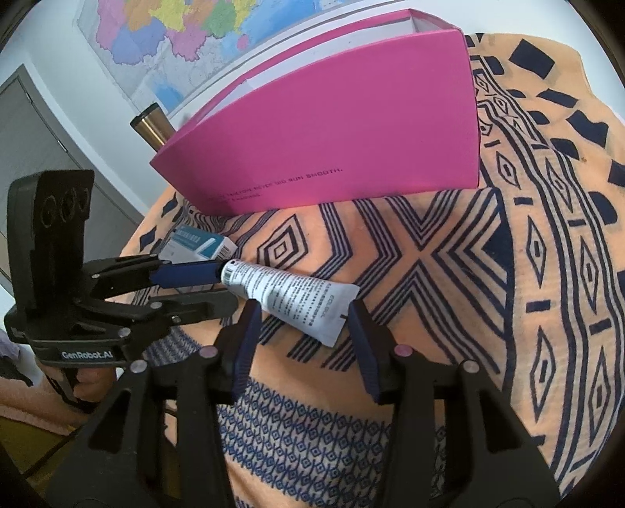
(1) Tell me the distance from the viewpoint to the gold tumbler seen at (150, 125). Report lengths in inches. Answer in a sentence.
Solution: The camera is separated from the gold tumbler seen at (150, 125) by 16.3 in.
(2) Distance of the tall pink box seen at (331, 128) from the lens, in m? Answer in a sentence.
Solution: The z-distance from the camera to the tall pink box seen at (331, 128) is 0.131 m.
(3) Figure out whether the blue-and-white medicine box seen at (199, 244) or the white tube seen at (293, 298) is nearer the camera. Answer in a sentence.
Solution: From the camera's viewpoint, the closer of the white tube seen at (293, 298) and the blue-and-white medicine box seen at (199, 244) is the white tube.
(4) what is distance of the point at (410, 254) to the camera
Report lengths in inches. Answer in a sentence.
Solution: The point at (410, 254) sits 5.1 in from the camera.
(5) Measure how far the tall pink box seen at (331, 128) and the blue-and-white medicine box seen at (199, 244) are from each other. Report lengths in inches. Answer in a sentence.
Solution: The Euclidean distance from the tall pink box seen at (331, 128) to the blue-and-white medicine box seen at (199, 244) measures 6.3 in.
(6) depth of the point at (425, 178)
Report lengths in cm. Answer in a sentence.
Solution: The camera sees the point at (425, 178) at a depth of 13.8 cm.
